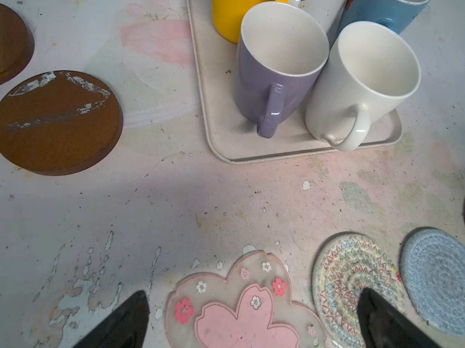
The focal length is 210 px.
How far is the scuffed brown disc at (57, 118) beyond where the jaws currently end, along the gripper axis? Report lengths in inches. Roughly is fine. 6 inches
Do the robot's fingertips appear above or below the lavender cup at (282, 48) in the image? Below
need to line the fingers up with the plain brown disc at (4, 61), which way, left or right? Left
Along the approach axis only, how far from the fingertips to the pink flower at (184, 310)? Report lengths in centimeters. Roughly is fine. 6 centimeters
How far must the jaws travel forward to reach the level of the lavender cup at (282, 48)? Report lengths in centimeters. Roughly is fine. 22 centimeters
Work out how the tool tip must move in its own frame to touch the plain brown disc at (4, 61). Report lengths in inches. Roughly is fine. Left 10 inches, then up 3 inches, then forward 8 inches
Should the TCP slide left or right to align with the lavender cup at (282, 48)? Right
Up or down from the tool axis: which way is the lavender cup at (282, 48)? Up
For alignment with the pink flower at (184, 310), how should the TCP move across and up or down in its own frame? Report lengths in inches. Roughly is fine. Left 2 inches, then down 4 inches
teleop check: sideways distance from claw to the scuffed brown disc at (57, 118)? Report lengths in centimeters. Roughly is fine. Left 19 centimeters
